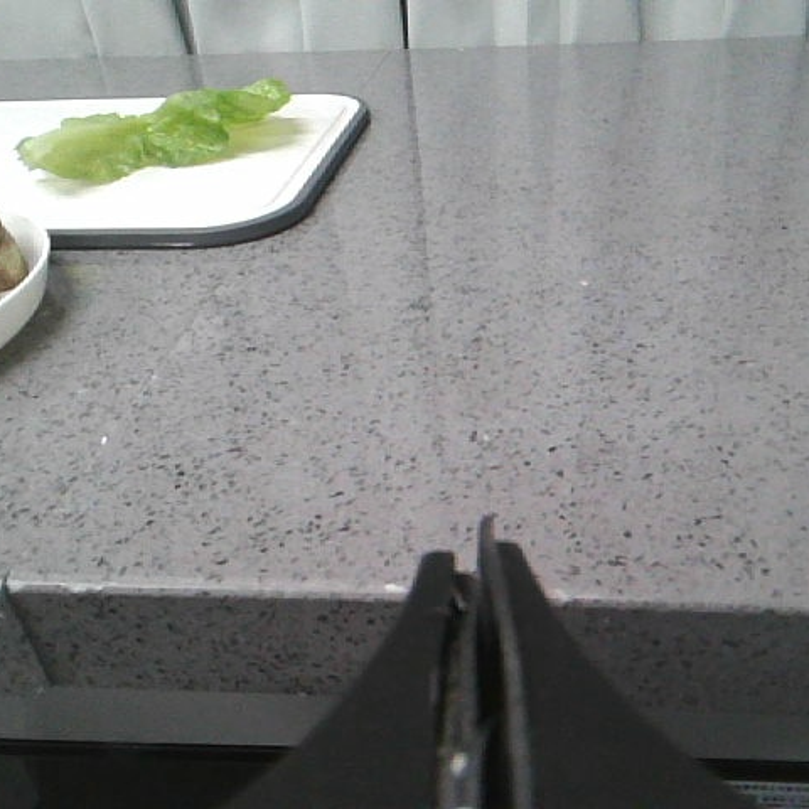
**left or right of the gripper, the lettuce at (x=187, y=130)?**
left

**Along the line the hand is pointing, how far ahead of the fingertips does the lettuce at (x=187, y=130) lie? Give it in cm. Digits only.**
38.0

